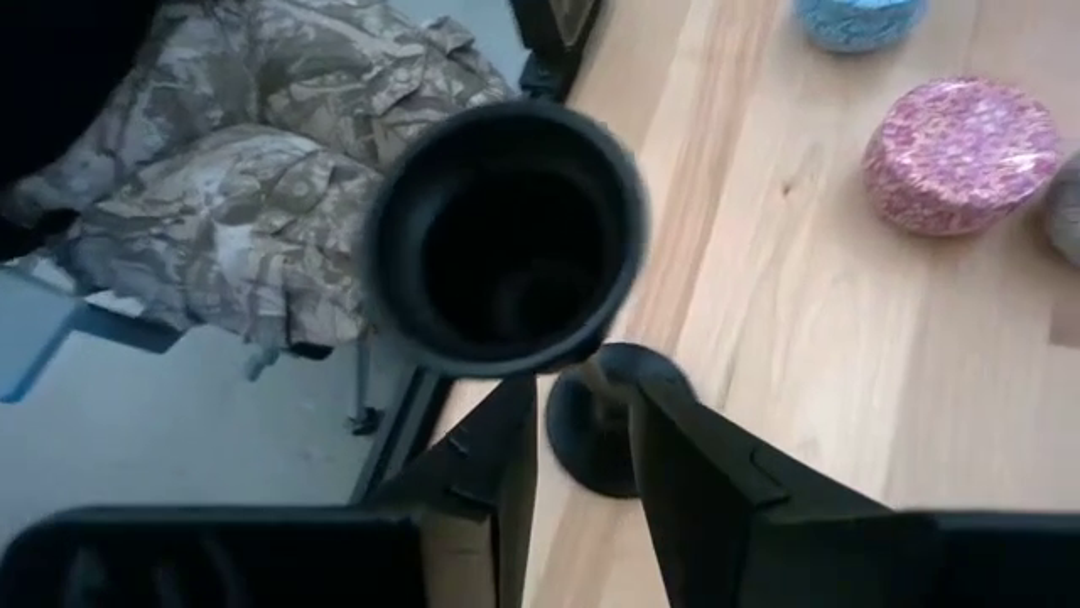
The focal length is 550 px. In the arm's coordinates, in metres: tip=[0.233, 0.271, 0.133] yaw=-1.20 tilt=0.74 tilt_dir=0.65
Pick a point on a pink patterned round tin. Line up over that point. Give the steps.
Pink patterned round tin: at (962, 159)
Going straight down, the gripper lands at: (641, 452)
Gap right in the picture ≈ 0.135 m
Gap up in the picture ≈ 0.107 m
Picture right, in the arm's axes = (cos(yaw), sin(yaw)) = (cos(-1.20), sin(-1.20)) = (0.362, -0.932)
Picture up, in the arm's axes = (-sin(yaw), cos(yaw)) = (0.932, 0.362)
Move = gap right × picture right + gap up × picture up = 0.135 × (0.362, -0.932) + 0.107 × (0.932, 0.362) = (0.149, -0.087) m
Goal = tip + move = (0.233, 0.271) + (0.149, -0.087) = (0.382, 0.184) m
Length of the move = √(0.149² + (-0.087)²) = 0.173 m
Lined up before the move (within 0.02 m)? 0.173 ≥ 0.02, so no
